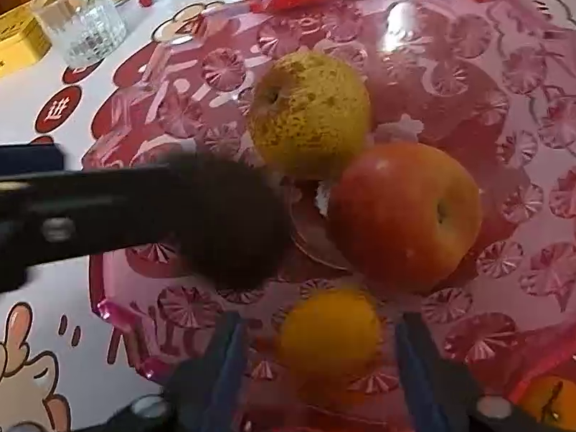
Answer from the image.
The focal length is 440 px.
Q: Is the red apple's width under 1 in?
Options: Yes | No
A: No
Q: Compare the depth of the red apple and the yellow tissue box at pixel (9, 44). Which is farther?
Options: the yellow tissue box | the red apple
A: the yellow tissue box
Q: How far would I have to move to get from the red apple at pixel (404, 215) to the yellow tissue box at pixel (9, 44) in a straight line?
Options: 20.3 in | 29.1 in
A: 20.3 in
